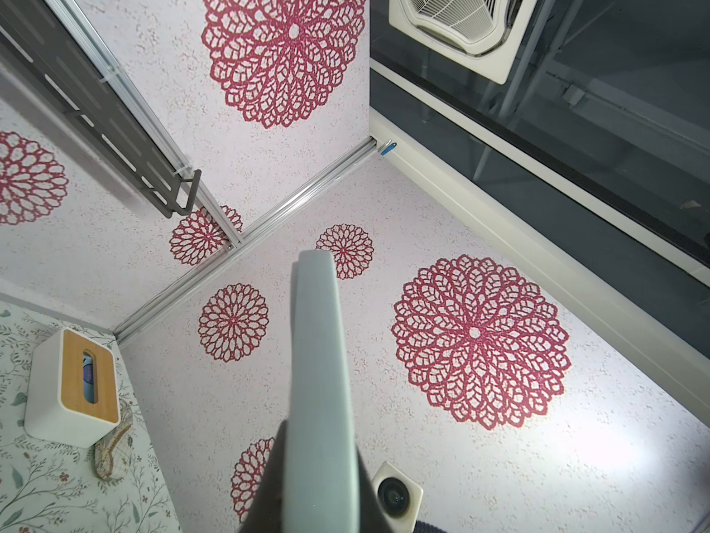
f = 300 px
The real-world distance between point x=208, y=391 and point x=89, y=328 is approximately 33.5 centimeters.
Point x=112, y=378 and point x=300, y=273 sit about 69.1 centimeters from each other.
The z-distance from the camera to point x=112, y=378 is 55.1 centimeters.
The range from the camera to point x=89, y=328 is 69.2 centimeters.
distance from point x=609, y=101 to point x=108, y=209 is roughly 242.3 centimeters
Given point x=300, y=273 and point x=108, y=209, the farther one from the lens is point x=108, y=209.
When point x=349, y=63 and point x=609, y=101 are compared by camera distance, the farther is point x=609, y=101.
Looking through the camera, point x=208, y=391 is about 74.9 centimeters away.
